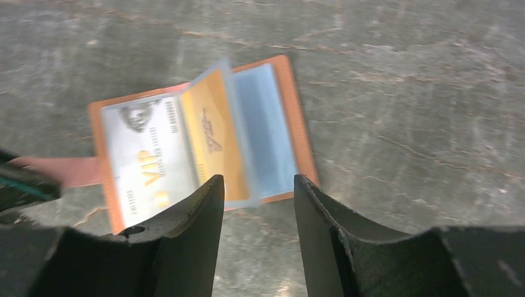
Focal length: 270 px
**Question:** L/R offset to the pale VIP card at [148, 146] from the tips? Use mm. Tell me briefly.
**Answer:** 84 mm left, roughly.

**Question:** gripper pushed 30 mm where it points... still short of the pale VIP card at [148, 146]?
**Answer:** Yes.

